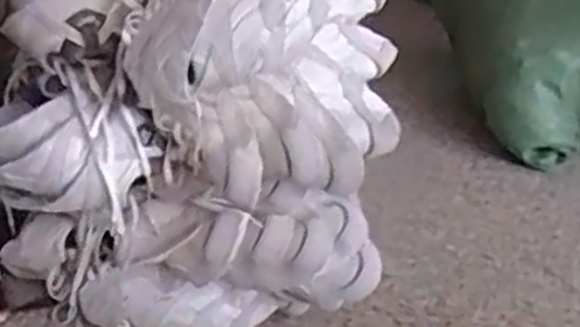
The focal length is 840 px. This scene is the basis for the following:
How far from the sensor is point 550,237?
144.3 cm

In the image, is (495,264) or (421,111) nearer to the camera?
(495,264)

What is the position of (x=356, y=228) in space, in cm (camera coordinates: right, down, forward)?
(8.8, 8.5, 110.2)

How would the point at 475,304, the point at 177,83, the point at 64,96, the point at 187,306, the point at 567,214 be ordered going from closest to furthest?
the point at 177,83, the point at 64,96, the point at 187,306, the point at 475,304, the point at 567,214

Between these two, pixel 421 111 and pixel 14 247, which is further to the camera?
pixel 421 111

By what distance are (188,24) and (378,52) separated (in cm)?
35.4

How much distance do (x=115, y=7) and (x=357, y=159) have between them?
0.33 meters

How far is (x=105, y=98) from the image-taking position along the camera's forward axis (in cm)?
93.3

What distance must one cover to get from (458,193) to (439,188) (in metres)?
0.04

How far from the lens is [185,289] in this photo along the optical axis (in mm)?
1094

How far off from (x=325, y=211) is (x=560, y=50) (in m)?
0.66

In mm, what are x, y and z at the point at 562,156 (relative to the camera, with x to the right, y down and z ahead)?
(537, -13, 1643)

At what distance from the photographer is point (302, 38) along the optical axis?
908 millimetres

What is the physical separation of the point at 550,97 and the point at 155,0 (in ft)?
3.00

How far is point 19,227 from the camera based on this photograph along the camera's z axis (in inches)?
45.33

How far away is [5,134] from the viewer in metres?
0.93

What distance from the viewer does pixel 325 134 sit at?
3.126 feet

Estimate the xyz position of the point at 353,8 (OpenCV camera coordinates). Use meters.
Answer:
(0.081, -0.199, 1.066)

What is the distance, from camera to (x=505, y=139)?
1.66m

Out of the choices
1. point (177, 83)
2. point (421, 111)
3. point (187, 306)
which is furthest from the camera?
point (421, 111)

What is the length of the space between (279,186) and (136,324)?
0.28 m

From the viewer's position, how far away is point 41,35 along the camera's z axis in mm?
892

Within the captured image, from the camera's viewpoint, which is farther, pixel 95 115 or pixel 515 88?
pixel 515 88
